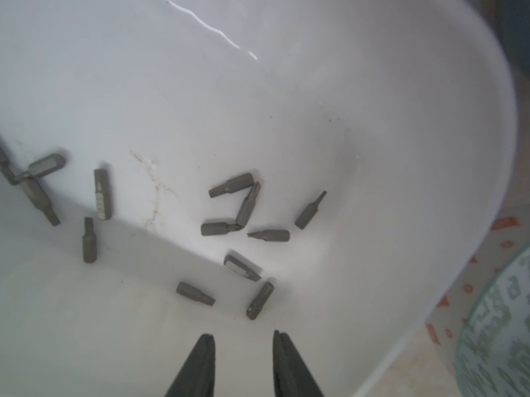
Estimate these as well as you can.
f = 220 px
Q1. Can you tell if your hand is to the right of the patterned bowl seen at (x=508, y=225)?
A1. No.

Q2. camera fixed. does the grey-patterned bowl seen at (x=502, y=336) move left or right to get centred horizontally?
A2. Left.

Q3. Which vertical direction in the frame gets the grey-patterned bowl seen at (x=502, y=336) over to the patterned bowl seen at (x=508, y=225)?
A3. Up.

